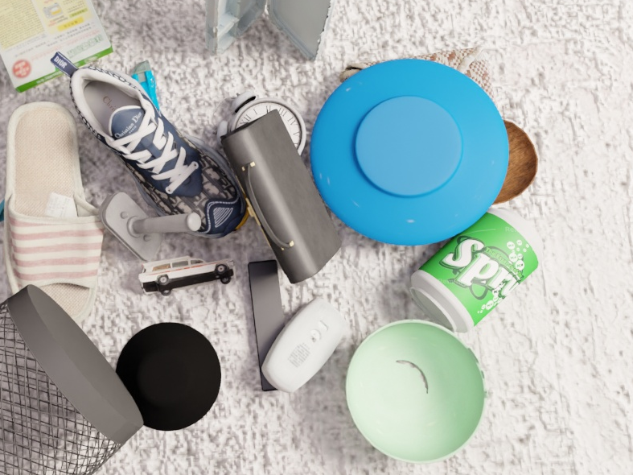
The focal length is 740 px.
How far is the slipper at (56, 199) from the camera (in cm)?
84.3
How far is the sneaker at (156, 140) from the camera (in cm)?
83.0
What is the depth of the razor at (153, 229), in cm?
82.4
